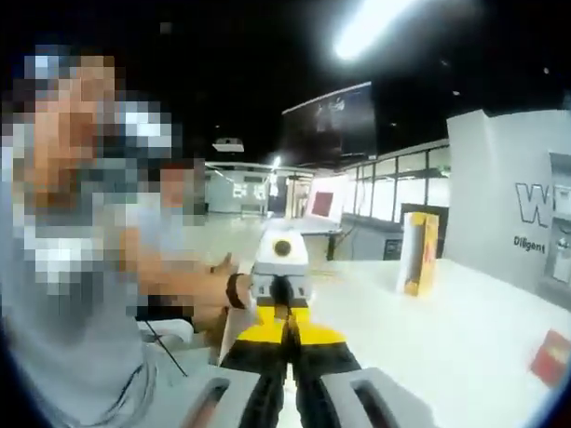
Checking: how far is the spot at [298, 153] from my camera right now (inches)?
38.9 inches
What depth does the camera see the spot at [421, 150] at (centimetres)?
306.1 centimetres
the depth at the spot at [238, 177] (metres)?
4.916 metres
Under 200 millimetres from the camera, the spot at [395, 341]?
No
